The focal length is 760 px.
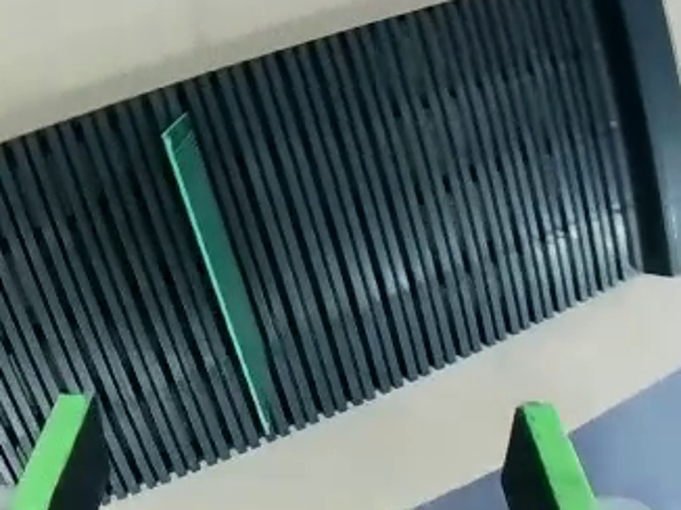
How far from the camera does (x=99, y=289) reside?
319 millimetres

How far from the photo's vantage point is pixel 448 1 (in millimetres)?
345

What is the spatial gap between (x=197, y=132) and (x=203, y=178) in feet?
0.067

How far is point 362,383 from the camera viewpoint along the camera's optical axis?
37.3 cm

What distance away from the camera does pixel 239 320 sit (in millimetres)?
337

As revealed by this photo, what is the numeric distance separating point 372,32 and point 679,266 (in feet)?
0.722

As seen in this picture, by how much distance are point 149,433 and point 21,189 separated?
0.421 ft

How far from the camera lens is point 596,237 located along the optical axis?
40.2cm

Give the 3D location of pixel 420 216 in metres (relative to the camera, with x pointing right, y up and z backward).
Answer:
(0.039, 0.019, -0.364)

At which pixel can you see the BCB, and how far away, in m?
(214,274), 0.327 m

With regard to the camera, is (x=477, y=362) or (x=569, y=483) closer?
(x=569, y=483)

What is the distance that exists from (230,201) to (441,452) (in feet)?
0.650

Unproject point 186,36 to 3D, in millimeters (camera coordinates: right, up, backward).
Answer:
(-71, 101, -330)

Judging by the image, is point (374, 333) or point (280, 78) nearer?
point (280, 78)

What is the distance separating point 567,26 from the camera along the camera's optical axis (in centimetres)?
37.0

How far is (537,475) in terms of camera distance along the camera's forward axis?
0.133 meters

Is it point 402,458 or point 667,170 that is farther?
point 402,458

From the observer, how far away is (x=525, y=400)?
43.4cm
